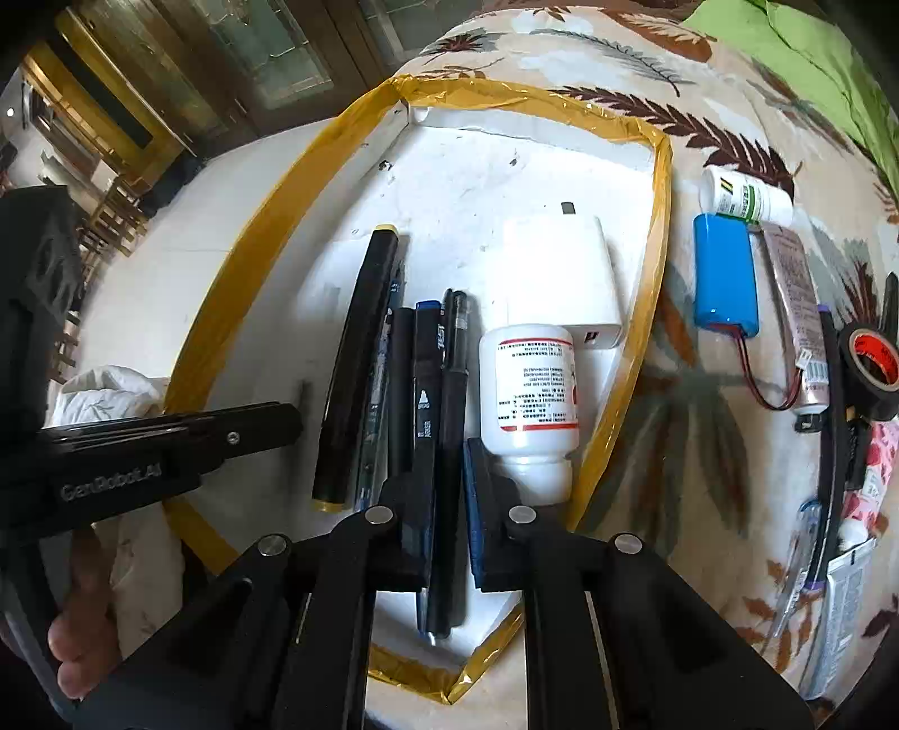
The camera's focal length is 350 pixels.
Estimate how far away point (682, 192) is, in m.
0.154
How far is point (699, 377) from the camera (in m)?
0.125
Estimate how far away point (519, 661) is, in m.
0.104
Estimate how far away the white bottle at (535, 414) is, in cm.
11.8
